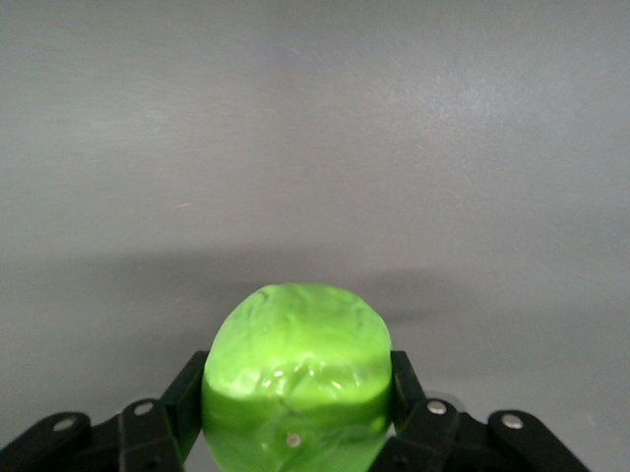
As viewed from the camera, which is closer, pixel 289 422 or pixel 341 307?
pixel 289 422

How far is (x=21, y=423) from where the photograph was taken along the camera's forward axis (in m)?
0.265

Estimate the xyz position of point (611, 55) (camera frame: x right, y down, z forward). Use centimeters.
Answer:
(17.1, -10.6, 21.9)

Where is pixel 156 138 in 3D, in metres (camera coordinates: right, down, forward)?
(-0.099, -0.061, 0.232)

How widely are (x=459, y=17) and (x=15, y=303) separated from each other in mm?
333

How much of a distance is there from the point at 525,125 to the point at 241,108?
17.0 centimetres

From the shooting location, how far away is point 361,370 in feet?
0.443

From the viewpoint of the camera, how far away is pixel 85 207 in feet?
0.788

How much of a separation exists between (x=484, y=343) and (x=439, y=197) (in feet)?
0.334

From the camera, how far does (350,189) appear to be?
0.769 feet

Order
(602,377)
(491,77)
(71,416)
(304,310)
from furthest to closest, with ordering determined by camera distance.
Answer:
(602,377), (491,77), (304,310), (71,416)

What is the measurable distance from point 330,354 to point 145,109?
0.188m

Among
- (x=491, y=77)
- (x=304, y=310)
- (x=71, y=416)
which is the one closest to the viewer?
(x=71, y=416)

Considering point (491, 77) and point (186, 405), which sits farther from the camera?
point (491, 77)

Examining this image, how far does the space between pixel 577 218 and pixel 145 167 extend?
270mm

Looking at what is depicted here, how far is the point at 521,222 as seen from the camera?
0.773 feet

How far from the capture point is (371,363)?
13.9 centimetres

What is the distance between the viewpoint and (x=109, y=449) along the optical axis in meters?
0.099

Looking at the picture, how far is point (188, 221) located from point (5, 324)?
14.6cm

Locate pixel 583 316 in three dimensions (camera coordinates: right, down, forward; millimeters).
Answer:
(172, 51, 244)

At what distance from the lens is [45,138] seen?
234 millimetres

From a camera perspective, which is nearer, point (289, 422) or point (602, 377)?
point (289, 422)

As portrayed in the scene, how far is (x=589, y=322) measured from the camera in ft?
0.803
